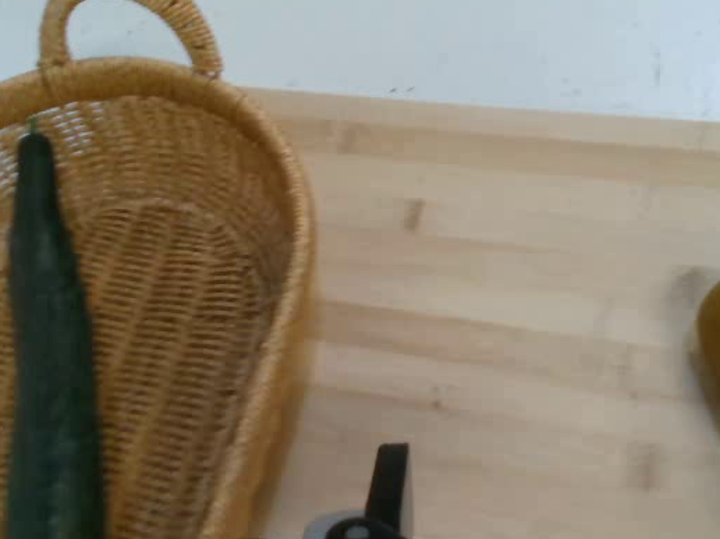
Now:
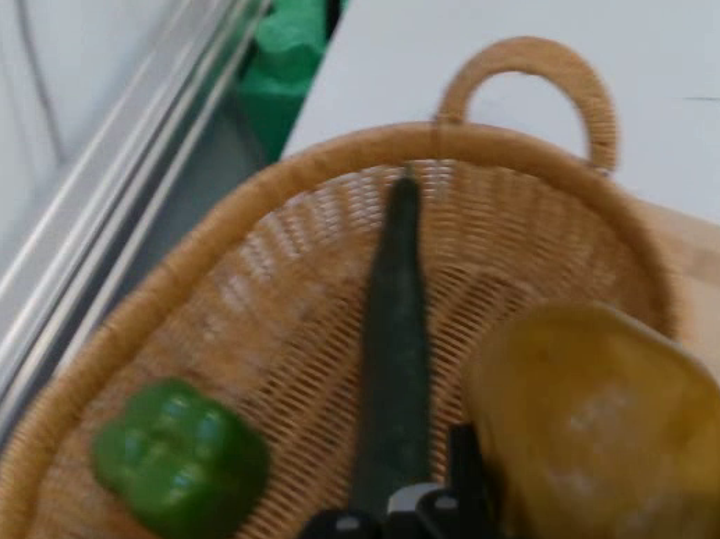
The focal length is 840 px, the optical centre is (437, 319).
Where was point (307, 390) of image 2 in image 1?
out of view
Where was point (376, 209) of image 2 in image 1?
[18, 174]
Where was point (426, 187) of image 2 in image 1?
[64, 136]
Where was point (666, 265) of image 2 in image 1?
[280, 150]
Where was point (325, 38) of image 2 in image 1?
out of view
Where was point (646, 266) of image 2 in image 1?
[270, 156]
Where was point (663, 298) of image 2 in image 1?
[287, 182]
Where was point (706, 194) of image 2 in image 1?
[352, 70]
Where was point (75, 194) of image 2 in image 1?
out of view
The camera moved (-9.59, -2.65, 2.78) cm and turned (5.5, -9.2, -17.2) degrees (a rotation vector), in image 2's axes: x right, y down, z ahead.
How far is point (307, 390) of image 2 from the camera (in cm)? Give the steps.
In image 1: out of view, so can't triangulate
Estimated depth ~ 46.7 cm
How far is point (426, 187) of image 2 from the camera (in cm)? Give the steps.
In image 1: (64, 136)
Lens distortion: small
Without the rotation = (64, 136) rotated by (-5.5, 9.2, 17.2) degrees = (273, 150)
Parallax in x = 273 - 426 = -153 px
Pixels from centre = 273 - 437 = -164 px
Depth = (focal length * move right - pixels from centre * move ahead) / parallax = (840 * (-9.59) - (-164) * 2.78) / (-153) = (-8055.6 - (-455.92)) / (-153) = -7599.68 / (-153) = 49.7 cm
